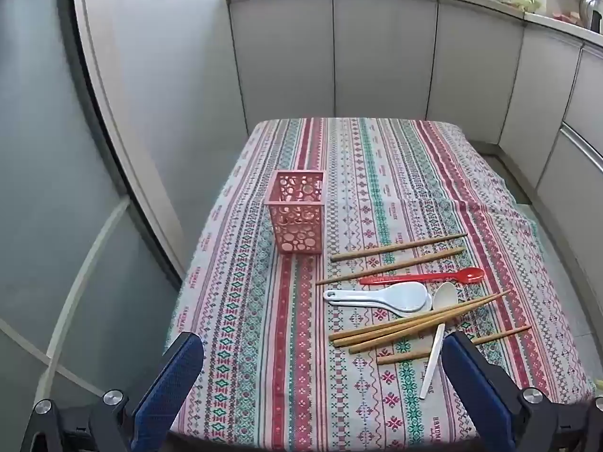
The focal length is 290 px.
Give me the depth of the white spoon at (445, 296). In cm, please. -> The white spoon at (445, 296) sits about 37.1 centimeters away.
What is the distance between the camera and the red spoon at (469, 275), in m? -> 0.400 meters or so.
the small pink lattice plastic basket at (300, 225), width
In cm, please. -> My estimate is 7.1 centimeters.
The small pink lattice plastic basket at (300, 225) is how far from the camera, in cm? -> 39.9 centimeters from the camera.
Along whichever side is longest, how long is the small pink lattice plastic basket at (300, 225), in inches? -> 4.8 inches, roughly.
